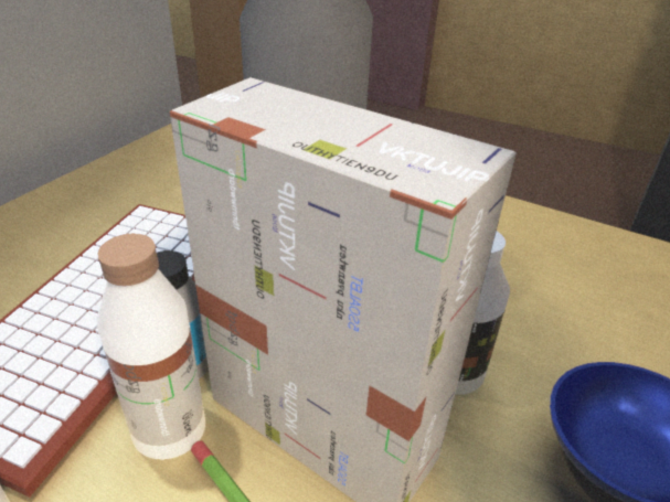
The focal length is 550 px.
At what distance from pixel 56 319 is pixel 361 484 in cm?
27.8

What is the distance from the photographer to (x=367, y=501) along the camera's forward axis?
1.093 ft

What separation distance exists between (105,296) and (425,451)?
20.1 cm

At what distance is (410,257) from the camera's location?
0.22 meters

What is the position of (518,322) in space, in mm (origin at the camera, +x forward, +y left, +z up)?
(477, -152, -60)

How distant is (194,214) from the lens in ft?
0.97

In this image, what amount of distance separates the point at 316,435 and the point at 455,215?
7.34 inches

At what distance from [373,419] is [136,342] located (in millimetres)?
133

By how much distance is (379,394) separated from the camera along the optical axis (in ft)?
0.90

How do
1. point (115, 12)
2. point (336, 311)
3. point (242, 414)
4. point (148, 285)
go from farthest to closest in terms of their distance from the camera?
point (115, 12) > point (242, 414) > point (148, 285) > point (336, 311)

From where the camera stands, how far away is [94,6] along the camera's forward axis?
2.214 feet

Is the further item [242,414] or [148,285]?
[242,414]

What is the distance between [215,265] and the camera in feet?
1.01

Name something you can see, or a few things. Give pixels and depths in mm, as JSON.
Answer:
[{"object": "box", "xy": [337, 276], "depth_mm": 251}, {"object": "bottle", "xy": [149, 349], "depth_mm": 297}, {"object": "bowl", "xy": [647, 439], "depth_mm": 386}]

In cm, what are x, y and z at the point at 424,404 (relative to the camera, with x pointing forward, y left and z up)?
(27.6, -4.3, -7.5)

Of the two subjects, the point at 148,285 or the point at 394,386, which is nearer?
the point at 394,386

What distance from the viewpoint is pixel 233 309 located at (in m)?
0.32

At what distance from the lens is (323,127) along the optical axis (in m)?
0.25
